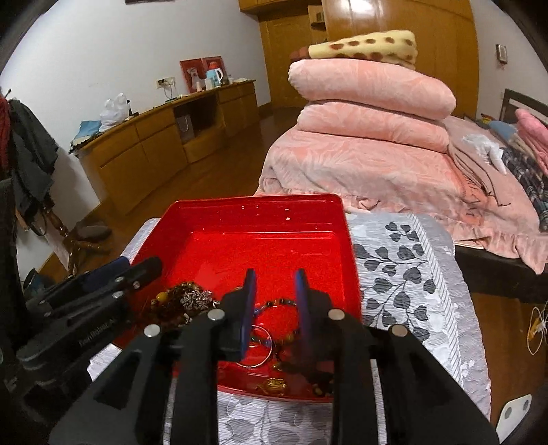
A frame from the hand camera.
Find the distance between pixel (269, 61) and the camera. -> Its depth is about 115.6 in.
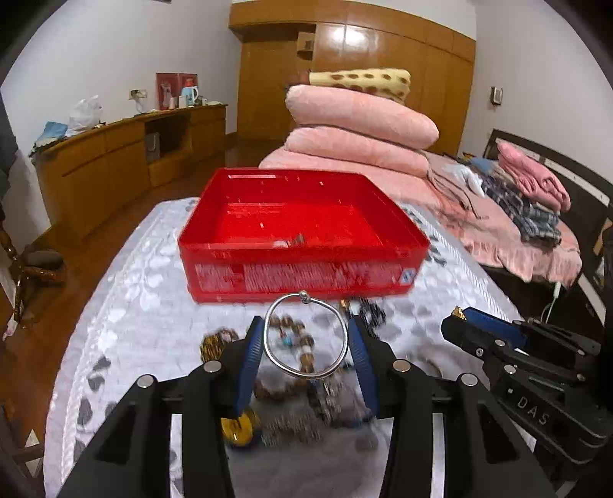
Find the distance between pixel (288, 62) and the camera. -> Its depth is about 105.1 in.
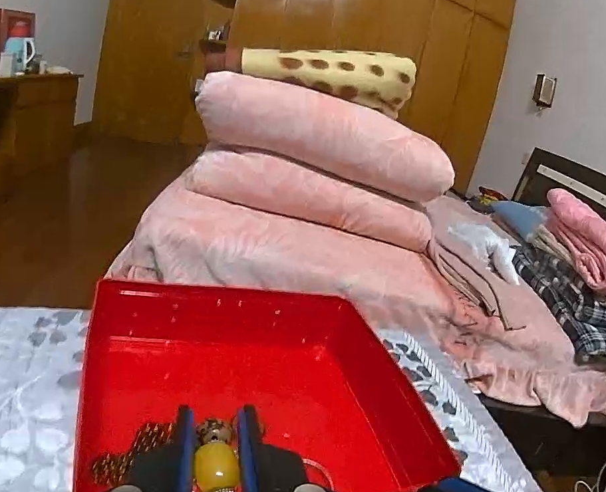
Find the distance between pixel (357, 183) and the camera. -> Its depth is about 39.6 in.
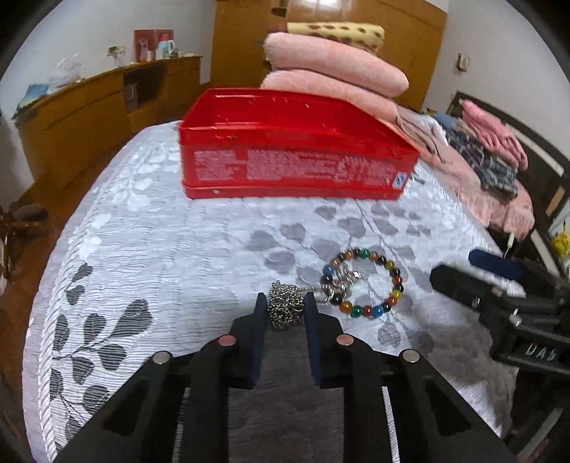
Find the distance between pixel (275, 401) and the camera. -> Its depth is about 3.6 in.
